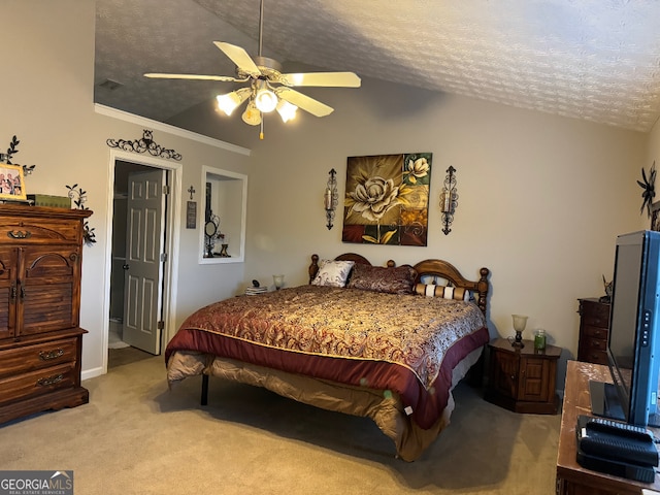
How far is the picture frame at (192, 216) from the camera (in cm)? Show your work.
Edges: (191, 200), (190, 229)
Actual size ≈ 32.4 cm
Size in pixels = √((191 − 190)² + (229 − 200)²) = 29 px
Focal length ≈ 430 px
Depth = focal length × actual size ÷ size in pixels = 430 × 32.4 ÷ 29 = 480.4 cm
